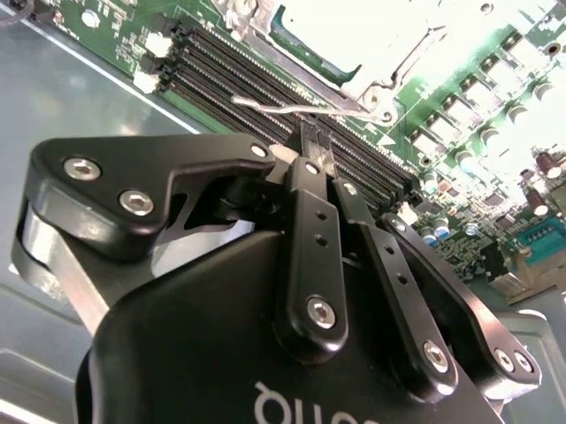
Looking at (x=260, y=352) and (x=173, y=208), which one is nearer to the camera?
(x=260, y=352)

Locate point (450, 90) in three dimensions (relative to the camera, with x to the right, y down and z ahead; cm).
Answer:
(7.8, -5.5, 15.9)

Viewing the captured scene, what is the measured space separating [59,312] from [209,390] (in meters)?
0.08

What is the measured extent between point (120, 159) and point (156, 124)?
0.11 meters

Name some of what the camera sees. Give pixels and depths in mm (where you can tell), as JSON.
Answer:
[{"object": "thin wire lever", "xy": [293, 109]}, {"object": "cpu", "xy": [355, 35], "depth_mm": 147}]

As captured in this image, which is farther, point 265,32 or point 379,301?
point 265,32

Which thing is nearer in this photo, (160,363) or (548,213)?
(160,363)

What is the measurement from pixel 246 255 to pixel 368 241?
0.04 m

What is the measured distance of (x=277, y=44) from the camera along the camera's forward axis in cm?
15.9

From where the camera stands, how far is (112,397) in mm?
49

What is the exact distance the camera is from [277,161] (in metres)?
0.13

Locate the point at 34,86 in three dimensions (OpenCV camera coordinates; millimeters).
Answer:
(-110, -56, 155)

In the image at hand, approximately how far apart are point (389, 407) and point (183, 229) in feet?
0.23

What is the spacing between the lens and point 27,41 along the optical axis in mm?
168

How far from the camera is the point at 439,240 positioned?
8.35 inches

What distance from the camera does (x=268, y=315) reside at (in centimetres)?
7.1

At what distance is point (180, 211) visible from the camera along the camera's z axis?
0.10 meters

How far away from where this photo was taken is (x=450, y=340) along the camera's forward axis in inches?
3.97
